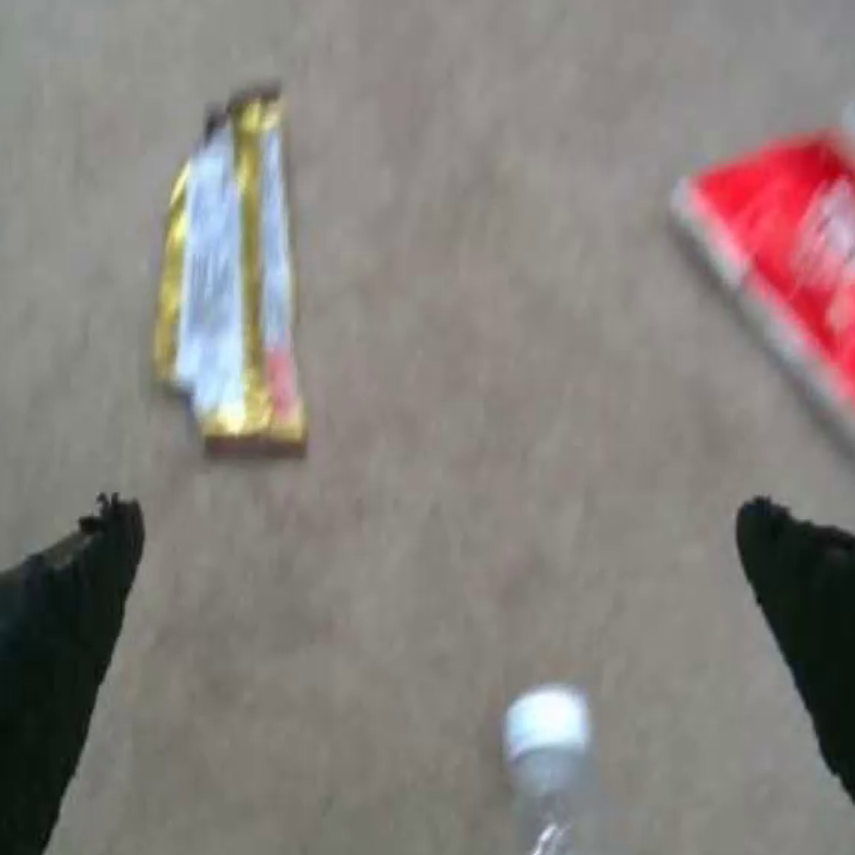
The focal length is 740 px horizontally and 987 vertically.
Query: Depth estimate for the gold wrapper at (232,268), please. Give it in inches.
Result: I'd say 15.3 in.
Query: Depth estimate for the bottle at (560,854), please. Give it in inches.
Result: I'd say 11.1 in.
